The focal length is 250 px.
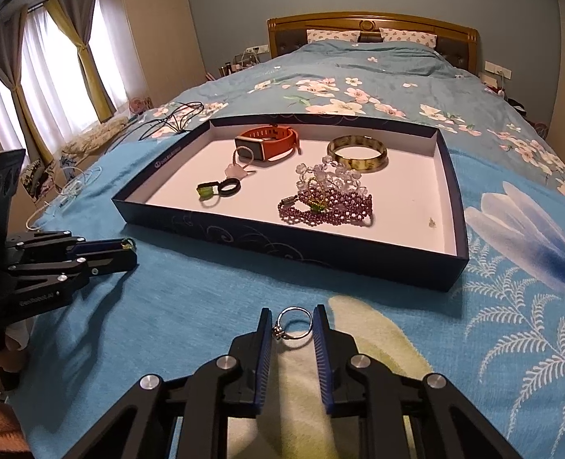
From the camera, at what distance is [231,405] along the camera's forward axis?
0.200 feet

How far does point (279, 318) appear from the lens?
0.134 m

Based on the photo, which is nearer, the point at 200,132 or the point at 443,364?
the point at 443,364

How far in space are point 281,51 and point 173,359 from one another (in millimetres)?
2496

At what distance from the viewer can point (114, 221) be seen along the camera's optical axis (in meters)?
0.243

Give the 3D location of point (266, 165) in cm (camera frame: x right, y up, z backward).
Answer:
(-1.7, 6.6, -25.6)

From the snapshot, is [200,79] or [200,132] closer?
[200,132]

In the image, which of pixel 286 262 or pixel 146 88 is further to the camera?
pixel 146 88

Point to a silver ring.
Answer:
[293, 324]

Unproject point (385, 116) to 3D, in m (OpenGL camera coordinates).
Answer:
(0.232, 0.265, -0.502)

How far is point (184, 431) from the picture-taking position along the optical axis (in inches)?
1.75

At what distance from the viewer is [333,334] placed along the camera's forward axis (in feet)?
0.311

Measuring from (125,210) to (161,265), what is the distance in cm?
8.4

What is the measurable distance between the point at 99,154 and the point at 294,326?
7.619 feet

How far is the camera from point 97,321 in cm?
14.9

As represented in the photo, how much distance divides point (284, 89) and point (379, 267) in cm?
63.4

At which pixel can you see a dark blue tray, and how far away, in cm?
[301,252], 15.2 cm

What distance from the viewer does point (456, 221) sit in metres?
0.137

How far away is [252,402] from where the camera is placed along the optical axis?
0.061m
